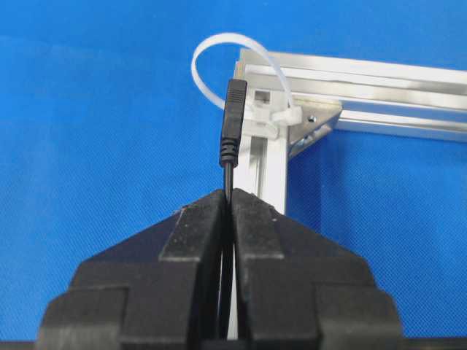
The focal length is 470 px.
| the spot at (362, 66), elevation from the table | 3.0 centimeters |
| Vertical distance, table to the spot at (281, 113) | 3.6 centimeters |
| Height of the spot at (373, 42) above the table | 0.0 centimeters |
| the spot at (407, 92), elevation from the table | 3.0 centimeters |
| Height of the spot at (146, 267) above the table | 15.7 centimeters |
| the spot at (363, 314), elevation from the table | 16.3 centimeters |
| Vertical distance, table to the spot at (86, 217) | 0.0 centimeters |
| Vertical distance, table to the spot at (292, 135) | 2.5 centimeters |
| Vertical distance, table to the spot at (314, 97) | 2.8 centimeters |
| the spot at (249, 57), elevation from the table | 2.7 centimeters |
